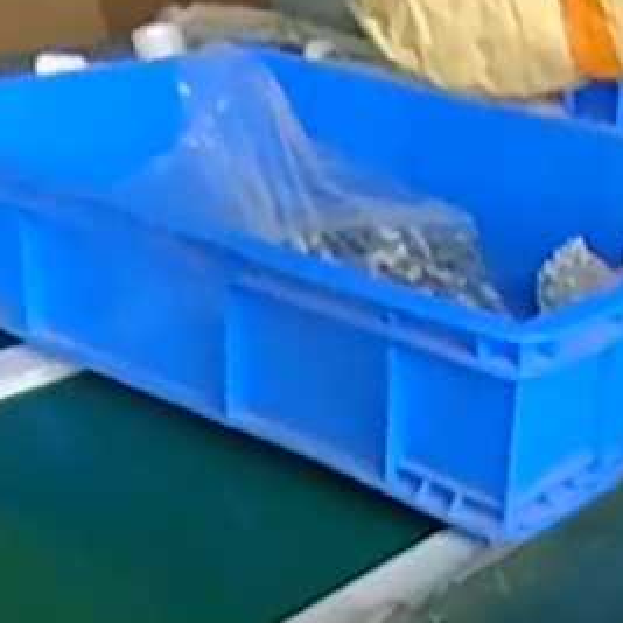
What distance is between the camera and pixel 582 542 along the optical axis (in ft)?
2.38

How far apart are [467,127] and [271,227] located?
0.21m

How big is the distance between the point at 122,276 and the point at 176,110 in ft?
0.65

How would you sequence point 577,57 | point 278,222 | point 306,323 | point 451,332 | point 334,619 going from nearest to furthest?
point 334,619 → point 451,332 → point 306,323 → point 278,222 → point 577,57

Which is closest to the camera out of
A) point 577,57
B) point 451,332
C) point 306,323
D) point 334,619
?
point 334,619

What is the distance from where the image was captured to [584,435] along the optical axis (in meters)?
0.74

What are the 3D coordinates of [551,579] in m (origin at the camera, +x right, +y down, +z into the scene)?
(0.117, 0.131, 0.684)

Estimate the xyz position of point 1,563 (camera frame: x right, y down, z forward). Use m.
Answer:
(-0.216, 0.177, 1.017)

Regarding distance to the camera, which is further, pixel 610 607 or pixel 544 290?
pixel 544 290

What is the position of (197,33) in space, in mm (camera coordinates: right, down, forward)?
(-137, -337, 1770)

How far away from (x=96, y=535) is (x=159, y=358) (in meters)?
0.18

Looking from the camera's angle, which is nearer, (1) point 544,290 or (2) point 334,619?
(2) point 334,619

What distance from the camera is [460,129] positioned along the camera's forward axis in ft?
3.55

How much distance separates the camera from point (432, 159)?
1.07 m

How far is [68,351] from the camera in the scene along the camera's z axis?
2.964 feet

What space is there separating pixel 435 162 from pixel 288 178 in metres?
0.14

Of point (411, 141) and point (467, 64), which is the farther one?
point (467, 64)

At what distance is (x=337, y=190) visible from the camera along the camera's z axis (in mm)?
994

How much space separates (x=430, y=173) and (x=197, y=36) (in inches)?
30.19

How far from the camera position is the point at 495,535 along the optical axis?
70.7 cm

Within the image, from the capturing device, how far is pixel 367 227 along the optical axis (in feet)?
3.19

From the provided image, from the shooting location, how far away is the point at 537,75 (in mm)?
1393

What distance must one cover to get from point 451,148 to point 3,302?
0.35 metres
